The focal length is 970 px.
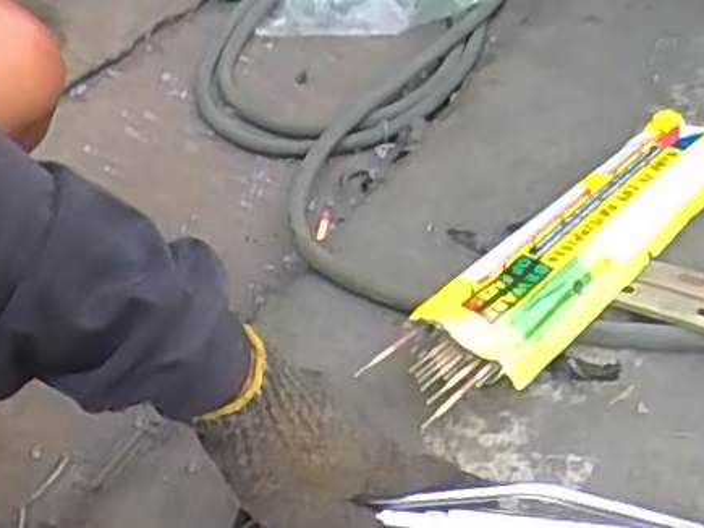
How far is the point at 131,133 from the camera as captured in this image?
906 mm

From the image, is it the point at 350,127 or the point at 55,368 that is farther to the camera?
the point at 350,127

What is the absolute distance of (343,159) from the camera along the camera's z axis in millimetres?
847

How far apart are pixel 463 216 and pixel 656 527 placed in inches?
11.16

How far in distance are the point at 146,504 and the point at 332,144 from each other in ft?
1.304

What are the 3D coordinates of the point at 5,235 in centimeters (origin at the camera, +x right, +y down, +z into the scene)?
(-12.5, -1.0, 35.3)

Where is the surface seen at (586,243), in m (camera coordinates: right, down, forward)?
(0.148, -0.013, 0.608)

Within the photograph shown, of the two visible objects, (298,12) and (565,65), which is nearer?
(565,65)

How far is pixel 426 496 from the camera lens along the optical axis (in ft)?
1.564

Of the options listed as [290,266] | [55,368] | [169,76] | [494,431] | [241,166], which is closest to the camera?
[55,368]

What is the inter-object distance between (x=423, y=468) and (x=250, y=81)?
0.561m

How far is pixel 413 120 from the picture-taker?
860mm

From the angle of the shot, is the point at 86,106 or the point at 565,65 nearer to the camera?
the point at 565,65

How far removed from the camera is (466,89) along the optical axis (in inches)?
32.93

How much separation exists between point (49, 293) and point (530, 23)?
67.5 cm

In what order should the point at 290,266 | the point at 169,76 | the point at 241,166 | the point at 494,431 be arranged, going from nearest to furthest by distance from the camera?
1. the point at 494,431
2. the point at 290,266
3. the point at 241,166
4. the point at 169,76

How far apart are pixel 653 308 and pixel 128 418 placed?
0.354m

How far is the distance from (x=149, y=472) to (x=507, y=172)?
0.341 metres

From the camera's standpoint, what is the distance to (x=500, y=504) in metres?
0.499

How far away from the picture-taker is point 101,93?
93.5cm

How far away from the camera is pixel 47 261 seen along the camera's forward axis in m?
0.365

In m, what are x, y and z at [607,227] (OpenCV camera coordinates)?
(0.165, -0.023, 0.620)

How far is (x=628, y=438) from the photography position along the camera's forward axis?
1.818 ft
